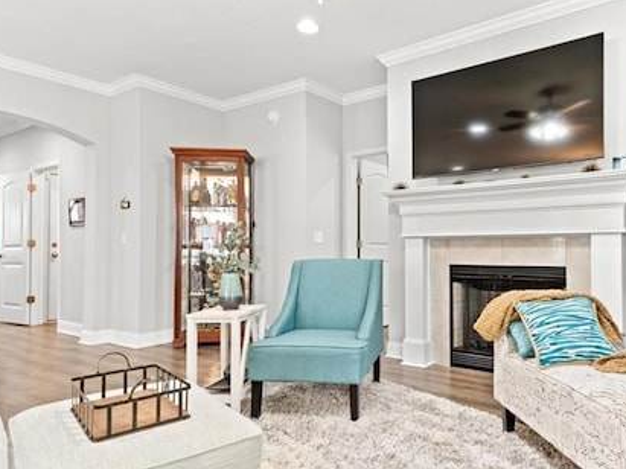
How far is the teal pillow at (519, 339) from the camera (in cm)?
225.7
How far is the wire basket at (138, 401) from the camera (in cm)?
145.0
